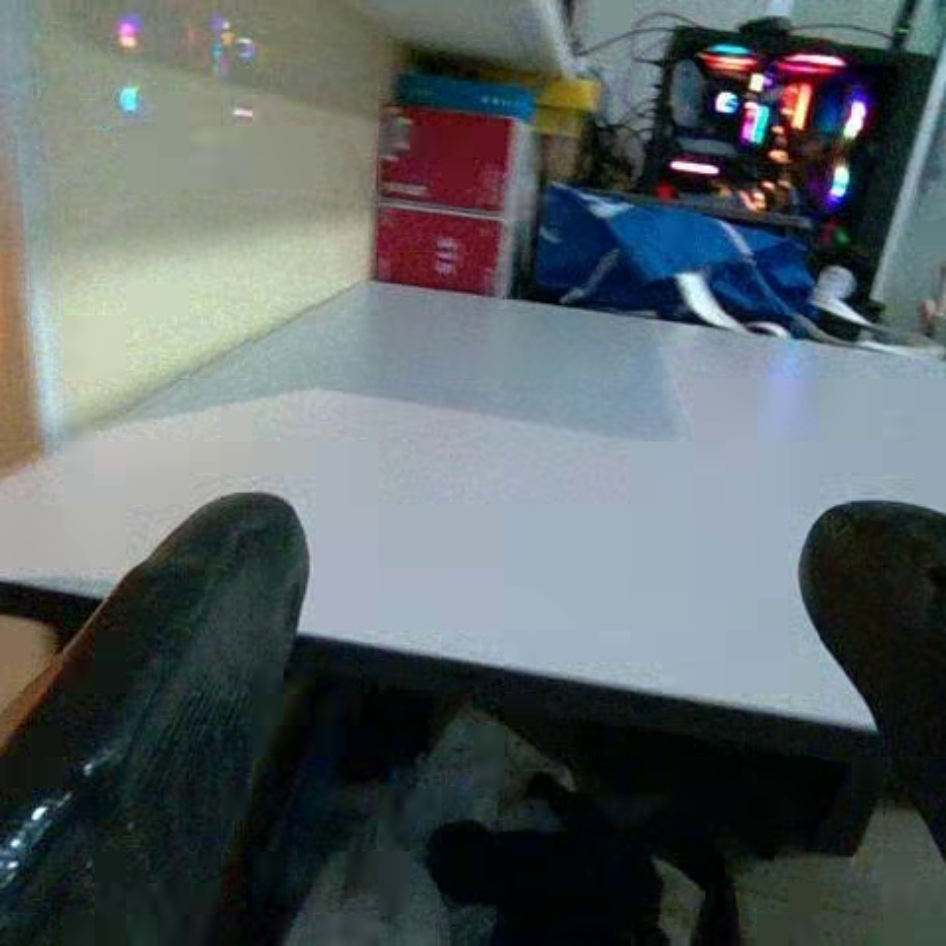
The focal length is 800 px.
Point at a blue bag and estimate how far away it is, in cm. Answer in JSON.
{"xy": [663, 265], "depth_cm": 97.4}
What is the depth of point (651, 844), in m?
0.812
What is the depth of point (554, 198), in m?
1.005
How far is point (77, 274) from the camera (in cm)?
40.5
